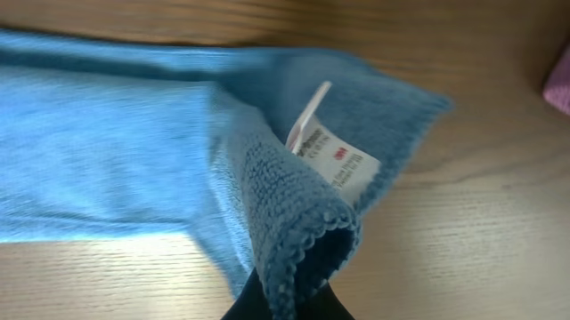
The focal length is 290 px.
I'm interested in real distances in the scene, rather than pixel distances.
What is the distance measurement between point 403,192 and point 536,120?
11.3 cm

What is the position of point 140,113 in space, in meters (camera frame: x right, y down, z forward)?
(-0.076, -0.025, 0.155)

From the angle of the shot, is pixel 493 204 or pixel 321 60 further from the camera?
pixel 493 204

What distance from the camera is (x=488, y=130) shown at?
8.27 inches

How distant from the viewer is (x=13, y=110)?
143 mm

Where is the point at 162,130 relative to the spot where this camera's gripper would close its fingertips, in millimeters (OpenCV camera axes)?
(-67, -51, 66)

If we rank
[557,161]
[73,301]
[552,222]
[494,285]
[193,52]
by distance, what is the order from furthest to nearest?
[494,285] > [552,222] > [557,161] > [73,301] > [193,52]

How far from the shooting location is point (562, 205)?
25.8cm

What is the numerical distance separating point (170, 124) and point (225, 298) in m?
0.144

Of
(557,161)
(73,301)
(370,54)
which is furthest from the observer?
(557,161)

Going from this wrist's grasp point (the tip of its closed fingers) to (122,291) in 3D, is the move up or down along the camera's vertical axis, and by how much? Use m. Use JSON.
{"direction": "down", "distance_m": 0.059}

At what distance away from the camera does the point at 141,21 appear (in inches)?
5.61

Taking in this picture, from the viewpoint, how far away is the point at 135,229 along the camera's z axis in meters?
0.182

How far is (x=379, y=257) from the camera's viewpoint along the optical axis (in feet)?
0.783

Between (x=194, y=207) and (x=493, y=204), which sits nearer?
(x=194, y=207)

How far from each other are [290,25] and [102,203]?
150 millimetres

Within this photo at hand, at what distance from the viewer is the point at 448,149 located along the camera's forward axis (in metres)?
0.210

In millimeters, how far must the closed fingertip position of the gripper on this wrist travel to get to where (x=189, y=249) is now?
126

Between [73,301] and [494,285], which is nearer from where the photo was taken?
[73,301]

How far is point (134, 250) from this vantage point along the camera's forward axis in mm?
191

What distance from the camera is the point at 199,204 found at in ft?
0.598

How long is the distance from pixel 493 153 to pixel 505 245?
0.107 metres

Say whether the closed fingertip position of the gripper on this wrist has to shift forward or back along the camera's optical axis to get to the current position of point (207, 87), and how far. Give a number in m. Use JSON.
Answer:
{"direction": "forward", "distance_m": 0.063}

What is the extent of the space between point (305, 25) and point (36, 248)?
21.1 centimetres

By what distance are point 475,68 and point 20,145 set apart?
0.273 metres

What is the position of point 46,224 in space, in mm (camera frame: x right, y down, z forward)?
(-140, 39, 170)

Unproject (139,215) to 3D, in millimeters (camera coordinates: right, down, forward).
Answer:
(-89, 35, 179)
